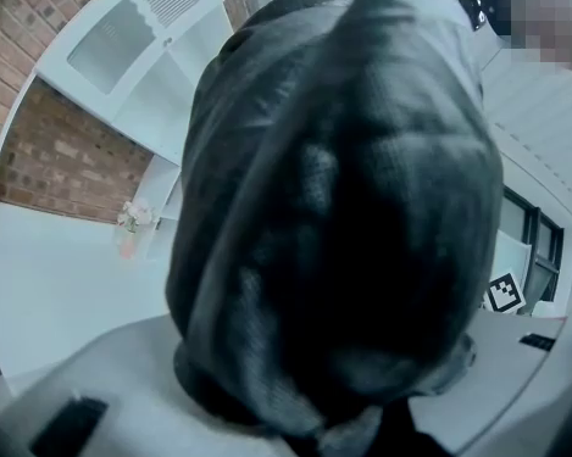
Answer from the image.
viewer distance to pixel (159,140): 85 centimeters
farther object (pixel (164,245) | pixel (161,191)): pixel (164,245)
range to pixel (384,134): 7 centimeters
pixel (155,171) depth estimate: 86 centimeters
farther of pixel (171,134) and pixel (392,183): pixel (171,134)
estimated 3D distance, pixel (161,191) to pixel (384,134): 102 centimeters
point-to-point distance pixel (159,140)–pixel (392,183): 115 centimeters
